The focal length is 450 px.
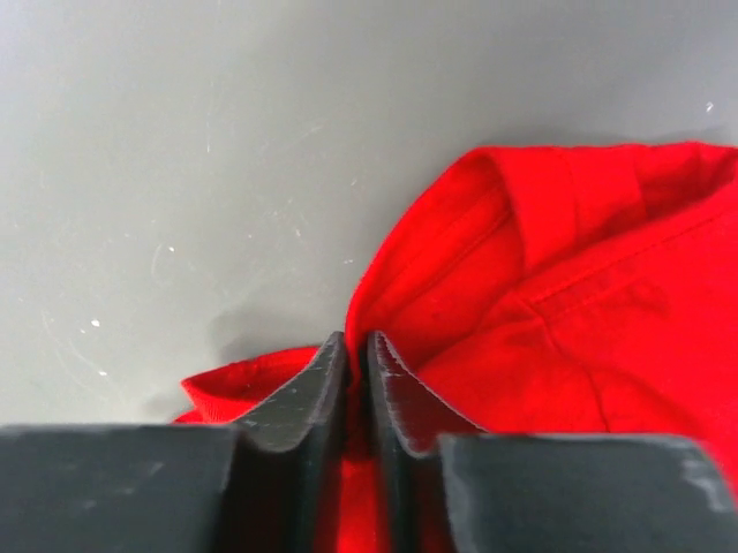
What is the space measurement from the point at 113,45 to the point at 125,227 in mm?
57

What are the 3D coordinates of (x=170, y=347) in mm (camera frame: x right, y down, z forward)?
(-74, 25, 167)

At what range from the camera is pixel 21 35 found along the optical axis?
0.455 feet

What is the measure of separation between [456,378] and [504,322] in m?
0.023

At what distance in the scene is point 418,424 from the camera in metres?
0.077

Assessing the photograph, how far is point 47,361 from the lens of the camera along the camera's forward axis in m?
0.175

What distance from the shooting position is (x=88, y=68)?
0.139m

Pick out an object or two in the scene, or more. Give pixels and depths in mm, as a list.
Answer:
- red t-shirt (577,311): 135 mm

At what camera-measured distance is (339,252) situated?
5.85 inches

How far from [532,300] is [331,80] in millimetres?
89

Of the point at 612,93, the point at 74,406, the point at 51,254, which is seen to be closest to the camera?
the point at 612,93

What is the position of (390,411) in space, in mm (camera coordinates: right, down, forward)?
(4, 24, 83)

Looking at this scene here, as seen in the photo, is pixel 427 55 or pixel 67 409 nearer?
pixel 427 55

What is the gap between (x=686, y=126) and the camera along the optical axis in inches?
4.96

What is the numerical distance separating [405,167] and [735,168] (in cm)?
8.9

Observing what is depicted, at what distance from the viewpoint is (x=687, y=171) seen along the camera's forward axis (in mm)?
125

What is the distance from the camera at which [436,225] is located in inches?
5.41

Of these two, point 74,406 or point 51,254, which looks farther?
point 74,406
